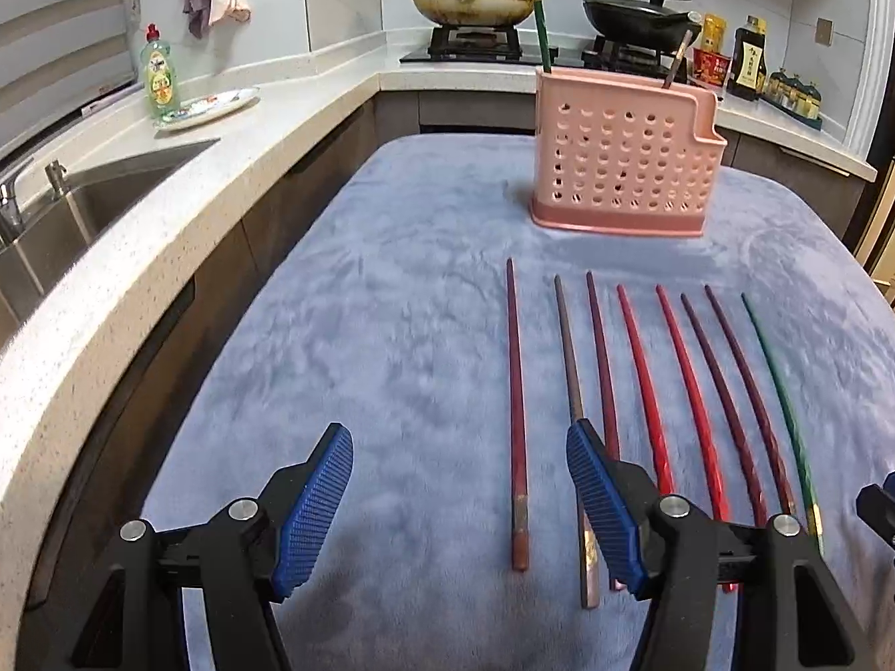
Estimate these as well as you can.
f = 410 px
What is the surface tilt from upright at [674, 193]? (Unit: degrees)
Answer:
0
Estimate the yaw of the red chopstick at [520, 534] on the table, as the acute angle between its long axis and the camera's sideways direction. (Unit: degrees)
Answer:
86
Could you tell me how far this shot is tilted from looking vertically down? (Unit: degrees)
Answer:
44
